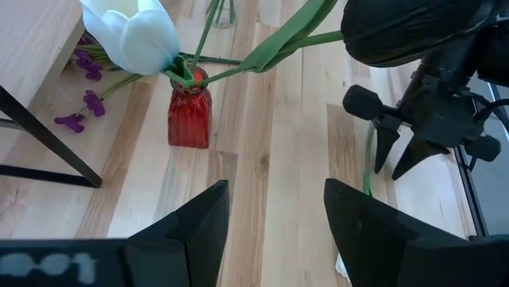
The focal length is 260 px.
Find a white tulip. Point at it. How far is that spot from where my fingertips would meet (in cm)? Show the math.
Where the fingertips would meet: at (280, 191), depth ≈ 11.0 cm
White tulip: at (136, 32), depth ≈ 10.8 cm
Forward = object depth - fingertip depth = 10.8 - 11.0 = -0.2 cm
Right of the fingertips ≈ -6.1 cm
Down from the fingertips ≈ -6.7 cm
Total distance = sqrt(forward^2 + right^2 + down^2) = sqrt((-0.2)^2 + (-6.1)^2 + (-6.7)^2) = 9.1 cm
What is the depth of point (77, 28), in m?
0.211
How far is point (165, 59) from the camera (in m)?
0.129
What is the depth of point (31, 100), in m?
0.175
